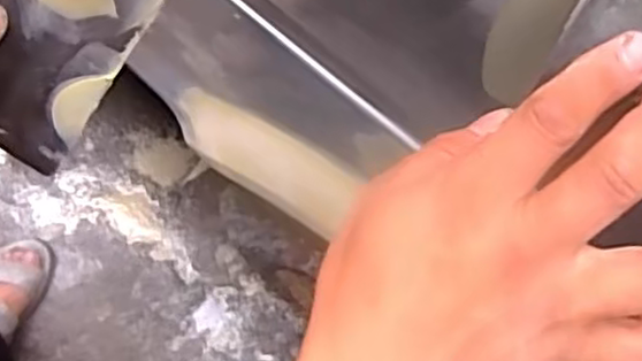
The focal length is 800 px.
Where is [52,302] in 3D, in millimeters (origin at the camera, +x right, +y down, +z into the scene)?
(-431, 196, 1272)

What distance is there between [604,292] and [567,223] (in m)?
0.026

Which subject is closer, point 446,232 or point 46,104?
point 446,232

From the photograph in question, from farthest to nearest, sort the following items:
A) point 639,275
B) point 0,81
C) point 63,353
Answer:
point 63,353 → point 0,81 → point 639,275

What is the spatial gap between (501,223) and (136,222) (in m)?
1.126

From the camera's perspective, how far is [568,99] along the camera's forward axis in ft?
0.886

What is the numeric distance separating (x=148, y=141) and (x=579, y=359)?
1155mm

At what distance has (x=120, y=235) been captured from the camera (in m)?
1.319

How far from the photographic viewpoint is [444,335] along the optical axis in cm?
26.9

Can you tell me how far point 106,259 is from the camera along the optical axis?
51.29 inches

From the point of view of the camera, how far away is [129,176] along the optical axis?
1.356 meters

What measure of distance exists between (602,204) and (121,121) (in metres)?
1.193

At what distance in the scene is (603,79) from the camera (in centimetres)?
27.1

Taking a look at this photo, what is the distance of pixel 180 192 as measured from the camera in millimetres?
1350

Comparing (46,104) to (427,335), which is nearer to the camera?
(427,335)

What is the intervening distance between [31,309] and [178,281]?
9.32 inches

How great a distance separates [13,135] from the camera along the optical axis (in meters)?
0.347

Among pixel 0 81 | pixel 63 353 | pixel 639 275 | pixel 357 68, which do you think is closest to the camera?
pixel 639 275

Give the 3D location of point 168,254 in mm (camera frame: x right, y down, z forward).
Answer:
(-250, 120, 1305)

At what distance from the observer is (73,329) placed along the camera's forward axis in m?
1.274

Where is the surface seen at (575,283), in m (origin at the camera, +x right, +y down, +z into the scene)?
(0.080, 0.032, 0.268)
